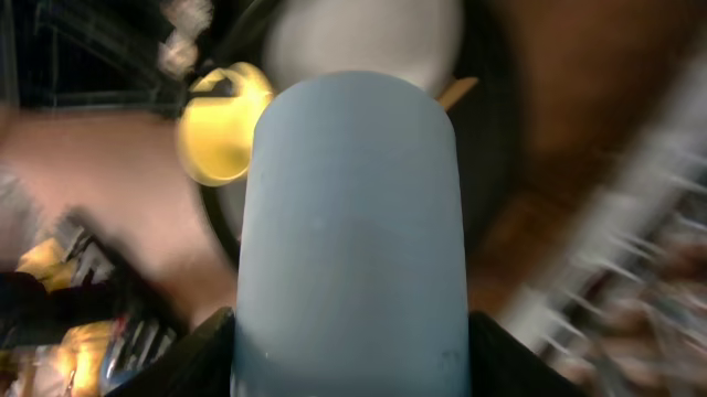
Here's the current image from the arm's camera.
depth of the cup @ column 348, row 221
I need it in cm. Roughly 8.0 centimetres.
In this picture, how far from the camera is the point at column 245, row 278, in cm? Roughly 8.9 centimetres.
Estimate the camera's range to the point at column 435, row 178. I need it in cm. Roughly 9.3 centimetres.
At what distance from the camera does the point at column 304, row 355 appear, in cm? Roughly 7.3 centimetres.
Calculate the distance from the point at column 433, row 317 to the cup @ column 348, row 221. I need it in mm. Roughly 28 millimetres.
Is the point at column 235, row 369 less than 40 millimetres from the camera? No.
